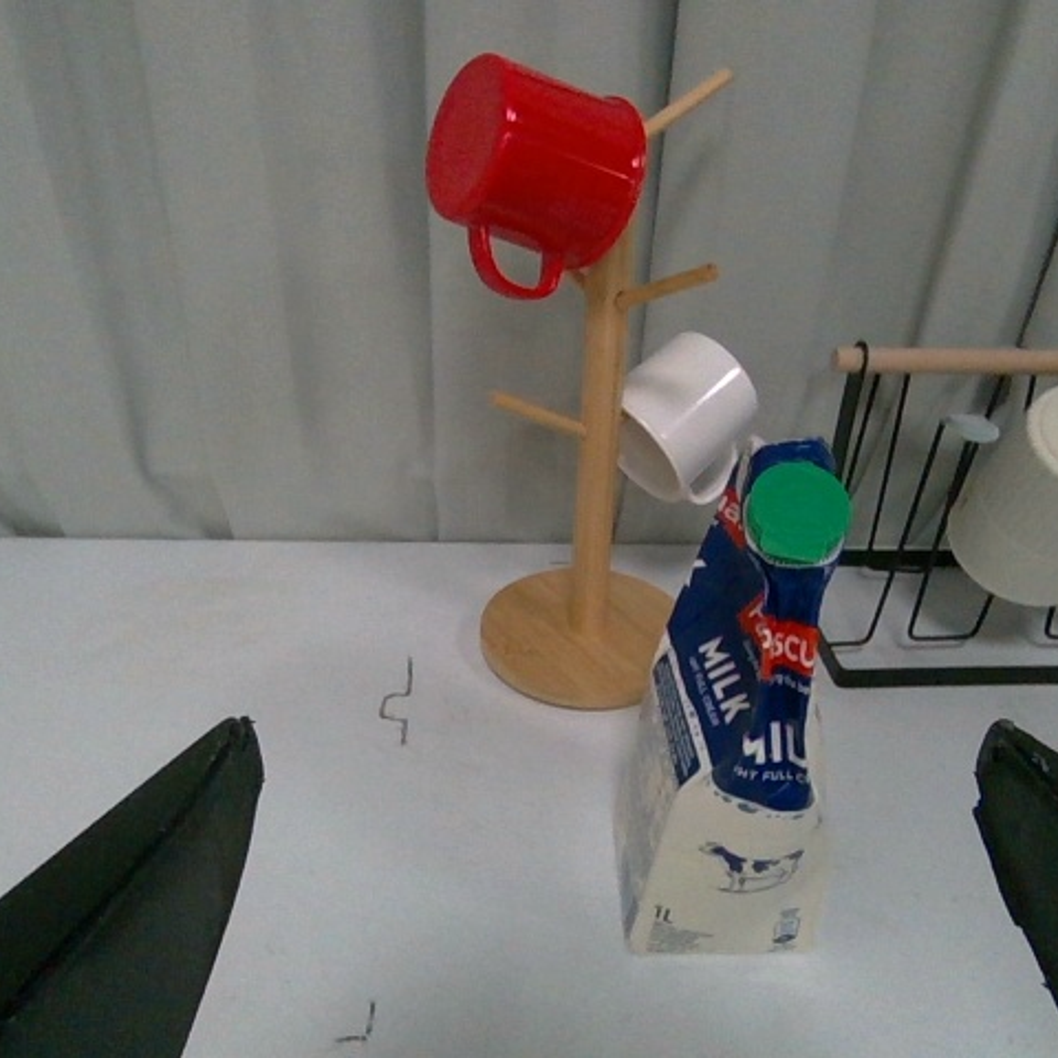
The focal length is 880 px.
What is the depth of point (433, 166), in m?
0.376
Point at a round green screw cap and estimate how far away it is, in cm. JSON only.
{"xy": [799, 505], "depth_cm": 26.7}
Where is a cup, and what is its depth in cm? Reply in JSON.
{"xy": [534, 159], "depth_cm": 34.6}
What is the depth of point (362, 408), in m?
0.551
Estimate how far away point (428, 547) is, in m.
0.619
